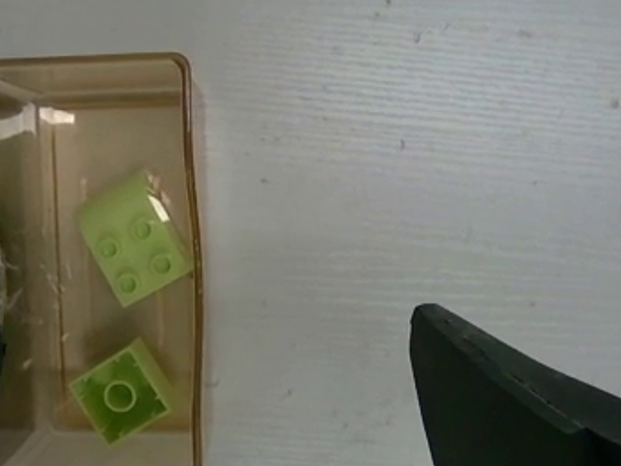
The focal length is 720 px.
Prompt: Tell me: point (8, 71) or point (35, 241), which is nearer the camera?
Response: Point (8, 71)

Prompt: More than 20 centimetres between the camera and point (602, 185)?
Response: Yes

Prompt: From this vantage point, how far off is point (101, 288)? (in centimeters) No need to be exact. Spell it out.
Response: Thirty centimetres

Prompt: Compute the depth of point (481, 132) in camera coordinates. (in centimeters) No need to be exact. Spell it out.
Response: Thirty centimetres

Prompt: In this picture, how far from the camera is point (37, 246)? (in centimeters) No need to be exact. Spell it out.
Response: Thirty centimetres

